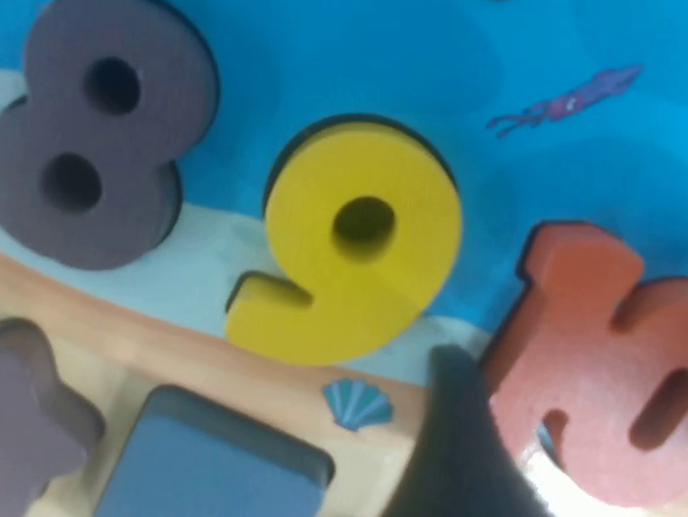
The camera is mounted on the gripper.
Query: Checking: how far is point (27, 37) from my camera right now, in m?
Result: Maybe 0.10 m.
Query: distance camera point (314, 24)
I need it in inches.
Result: 4 in, roughly.
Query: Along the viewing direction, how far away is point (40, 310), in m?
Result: Point (40, 310) sits about 0.12 m away.
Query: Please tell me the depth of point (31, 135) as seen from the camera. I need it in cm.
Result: About 10 cm from the camera.
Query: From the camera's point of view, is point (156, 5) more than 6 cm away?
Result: Yes.
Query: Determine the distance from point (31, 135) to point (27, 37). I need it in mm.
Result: About 13 mm apart.
